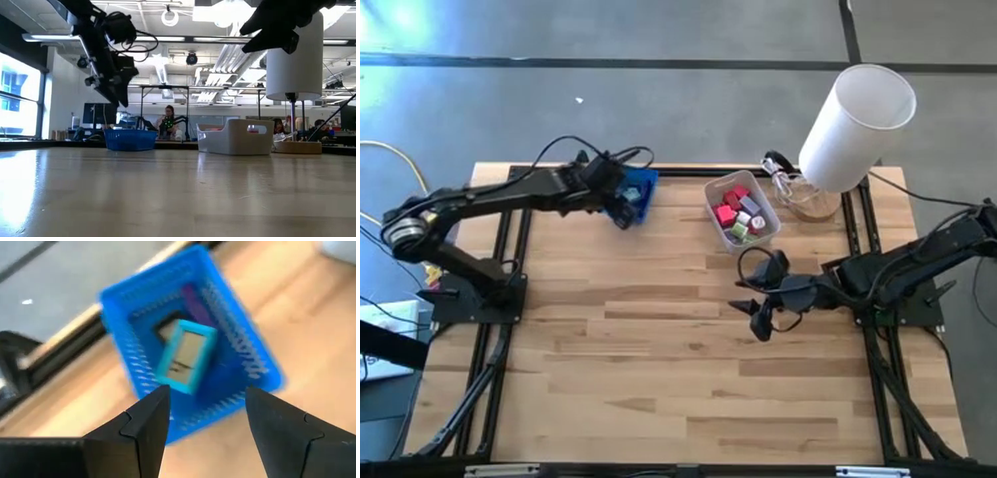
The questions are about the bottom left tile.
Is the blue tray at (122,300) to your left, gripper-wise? yes
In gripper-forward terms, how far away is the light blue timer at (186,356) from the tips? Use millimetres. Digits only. 84
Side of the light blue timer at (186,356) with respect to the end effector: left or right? left
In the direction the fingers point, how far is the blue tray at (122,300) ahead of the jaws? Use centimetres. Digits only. 13
